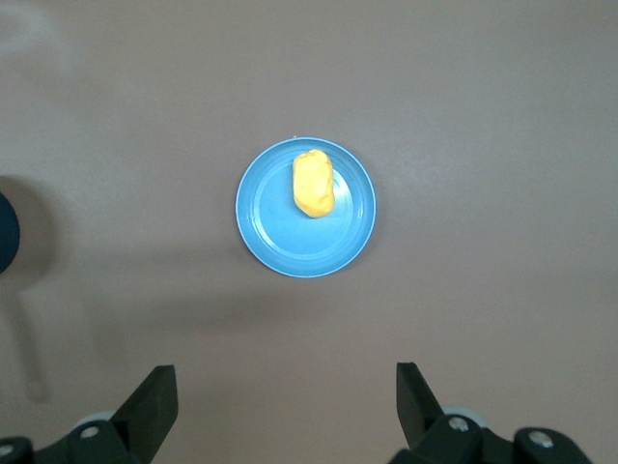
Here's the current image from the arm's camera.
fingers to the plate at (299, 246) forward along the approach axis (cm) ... 38.4
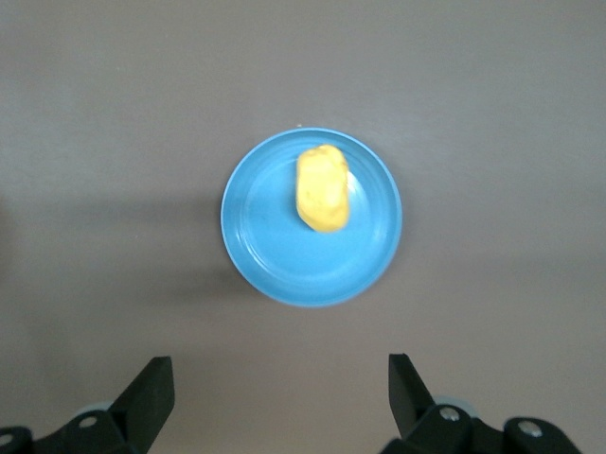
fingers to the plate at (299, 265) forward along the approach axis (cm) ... 25.9
